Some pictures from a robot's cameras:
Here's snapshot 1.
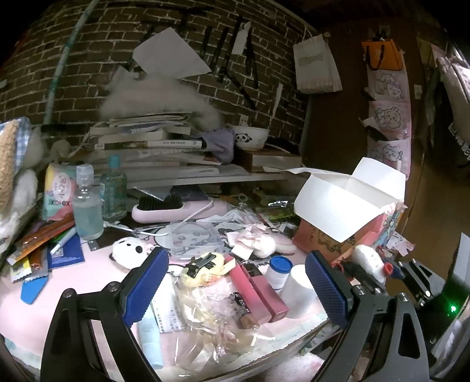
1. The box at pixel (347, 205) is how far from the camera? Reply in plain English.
From the lens, the box at pixel (347, 205) is about 8.1 in away.
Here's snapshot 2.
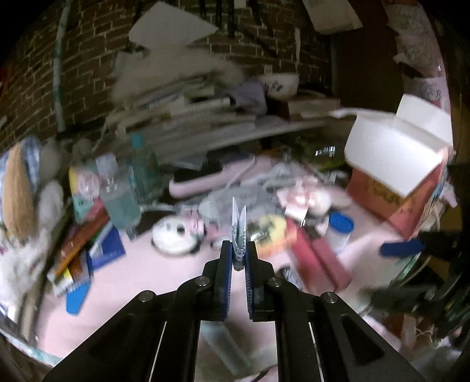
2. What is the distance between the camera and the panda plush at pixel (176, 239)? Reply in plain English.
The panda plush at pixel (176, 239) appears at a camera distance of 6.8 in.
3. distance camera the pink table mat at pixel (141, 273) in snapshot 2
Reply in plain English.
The camera is separated from the pink table mat at pixel (141, 273) in snapshot 2 by 6.5 in.
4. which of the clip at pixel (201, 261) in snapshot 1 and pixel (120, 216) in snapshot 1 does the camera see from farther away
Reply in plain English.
Comparing pixel (120, 216) in snapshot 1 and the clip at pixel (201, 261) in snapshot 1, the more distant object is pixel (120, 216) in snapshot 1.
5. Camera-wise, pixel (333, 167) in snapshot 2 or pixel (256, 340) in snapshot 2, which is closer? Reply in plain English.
The nearer to the camera, of pixel (333, 167) in snapshot 2 and pixel (256, 340) in snapshot 2, is pixel (256, 340) in snapshot 2.
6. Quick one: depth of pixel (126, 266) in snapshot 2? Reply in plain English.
The distance from the camera to pixel (126, 266) in snapshot 2 is 6.7 in.
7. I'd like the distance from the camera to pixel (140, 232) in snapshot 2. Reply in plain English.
Pixel (140, 232) in snapshot 2 has a depth from the camera of 8.6 in.
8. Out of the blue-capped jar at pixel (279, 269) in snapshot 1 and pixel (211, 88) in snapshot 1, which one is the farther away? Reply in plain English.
Comparing the blue-capped jar at pixel (279, 269) in snapshot 1 with pixel (211, 88) in snapshot 1, the object at greater depth is pixel (211, 88) in snapshot 1.
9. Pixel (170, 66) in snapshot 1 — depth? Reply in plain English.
Along the camera's viewing axis, pixel (170, 66) in snapshot 1 is 20.0 in out.
